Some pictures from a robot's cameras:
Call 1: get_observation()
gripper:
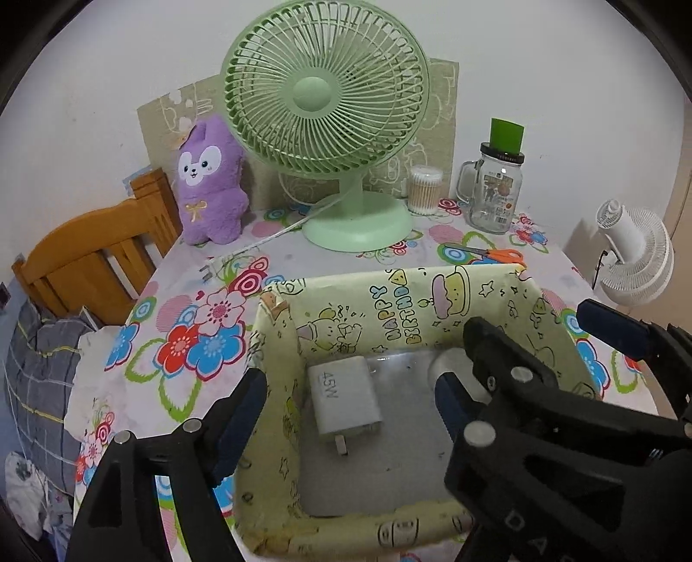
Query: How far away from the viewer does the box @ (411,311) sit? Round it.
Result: 20 cm
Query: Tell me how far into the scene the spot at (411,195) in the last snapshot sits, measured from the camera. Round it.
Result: 42 cm
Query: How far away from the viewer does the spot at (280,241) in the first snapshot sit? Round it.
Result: 39 cm
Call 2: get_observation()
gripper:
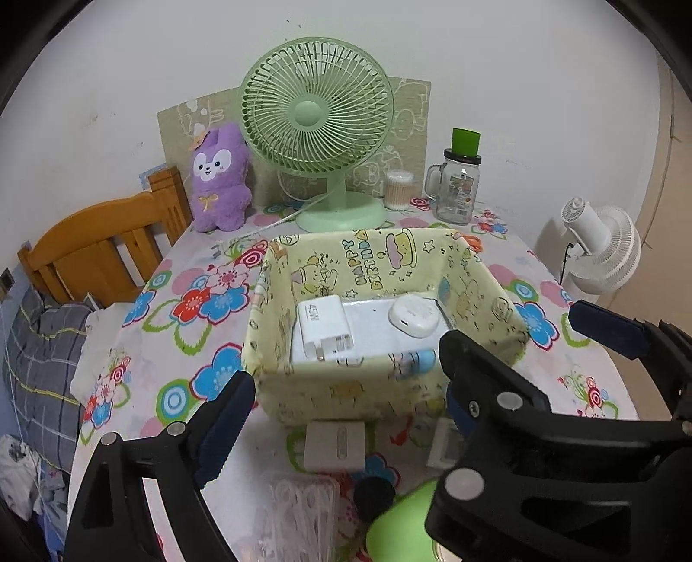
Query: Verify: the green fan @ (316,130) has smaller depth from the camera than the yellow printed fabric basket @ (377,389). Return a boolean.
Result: False
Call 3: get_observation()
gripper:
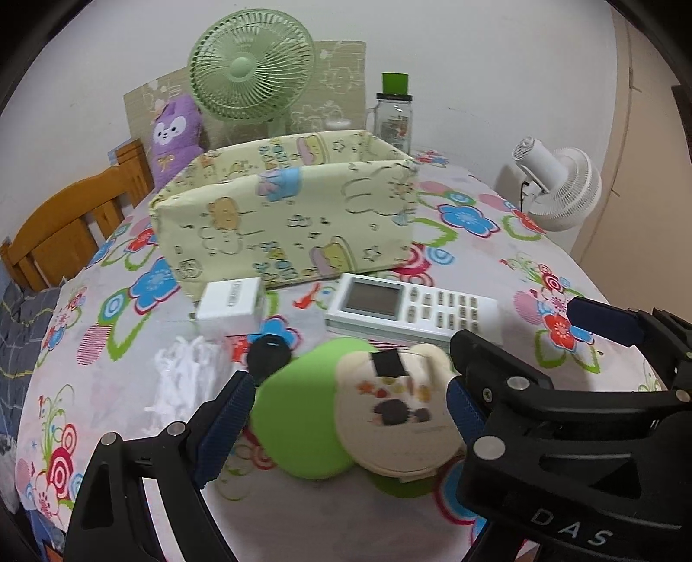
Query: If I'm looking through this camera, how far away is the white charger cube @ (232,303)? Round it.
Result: 17 cm
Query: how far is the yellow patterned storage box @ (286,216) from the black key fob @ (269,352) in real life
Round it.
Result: 9 cm
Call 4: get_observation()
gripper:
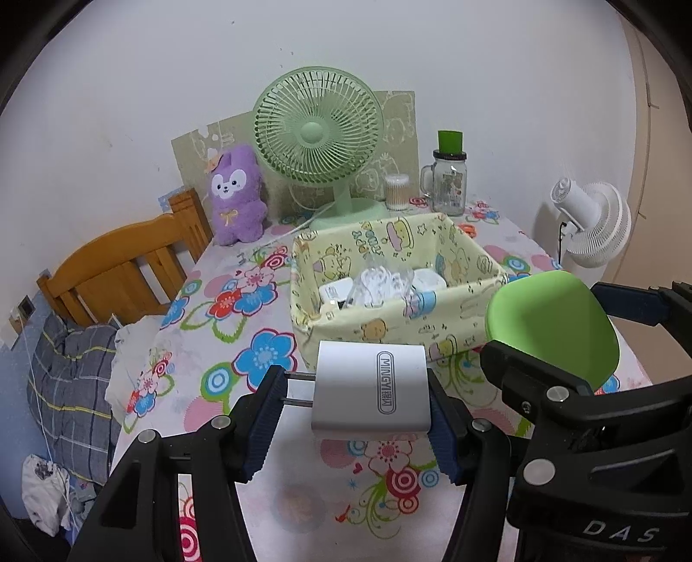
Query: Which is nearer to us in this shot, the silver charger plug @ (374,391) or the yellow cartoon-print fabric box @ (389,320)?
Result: The silver charger plug
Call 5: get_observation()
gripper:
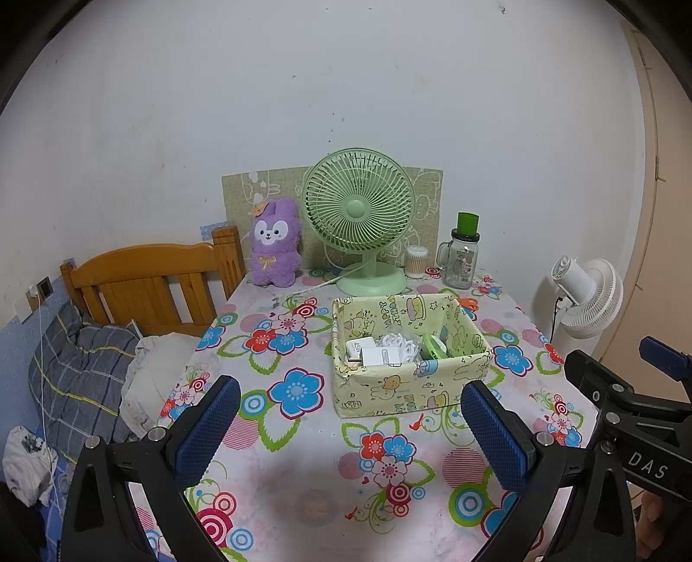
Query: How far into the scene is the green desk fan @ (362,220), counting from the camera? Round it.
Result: 47 cm
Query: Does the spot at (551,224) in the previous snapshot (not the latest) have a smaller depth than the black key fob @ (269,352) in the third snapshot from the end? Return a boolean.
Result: False
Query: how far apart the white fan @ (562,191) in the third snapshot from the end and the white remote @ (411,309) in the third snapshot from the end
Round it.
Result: 70 cm
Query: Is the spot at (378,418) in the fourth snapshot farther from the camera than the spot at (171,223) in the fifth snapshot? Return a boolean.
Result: False
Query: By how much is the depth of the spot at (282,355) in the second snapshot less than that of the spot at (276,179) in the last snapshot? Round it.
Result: 41 cm
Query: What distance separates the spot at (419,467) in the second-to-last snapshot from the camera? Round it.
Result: 19 cm
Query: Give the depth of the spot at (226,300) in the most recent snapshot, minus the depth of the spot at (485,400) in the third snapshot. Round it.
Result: 71 cm
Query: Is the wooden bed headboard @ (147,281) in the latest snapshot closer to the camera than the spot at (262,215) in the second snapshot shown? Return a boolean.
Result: False
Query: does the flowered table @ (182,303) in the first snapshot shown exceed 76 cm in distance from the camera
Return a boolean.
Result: False
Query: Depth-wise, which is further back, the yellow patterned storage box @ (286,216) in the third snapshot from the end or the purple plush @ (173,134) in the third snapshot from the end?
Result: The purple plush
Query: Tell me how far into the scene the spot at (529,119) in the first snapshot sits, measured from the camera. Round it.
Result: 35 cm
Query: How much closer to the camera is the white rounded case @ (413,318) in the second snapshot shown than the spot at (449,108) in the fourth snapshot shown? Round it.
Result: 23 cm
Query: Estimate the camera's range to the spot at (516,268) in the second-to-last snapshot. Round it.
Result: 37 cm
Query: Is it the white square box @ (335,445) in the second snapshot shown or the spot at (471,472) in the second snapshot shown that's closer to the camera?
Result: The spot at (471,472) in the second snapshot shown
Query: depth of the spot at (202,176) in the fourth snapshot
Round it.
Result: 53 cm
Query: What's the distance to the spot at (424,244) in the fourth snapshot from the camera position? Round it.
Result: 34 cm
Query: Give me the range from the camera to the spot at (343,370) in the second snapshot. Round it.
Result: 14 cm
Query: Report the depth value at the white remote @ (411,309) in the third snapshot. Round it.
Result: 17 cm
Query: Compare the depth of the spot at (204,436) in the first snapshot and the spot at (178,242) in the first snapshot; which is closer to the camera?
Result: The spot at (204,436) in the first snapshot
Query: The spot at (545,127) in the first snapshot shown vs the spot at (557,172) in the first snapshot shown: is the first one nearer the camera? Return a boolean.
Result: True
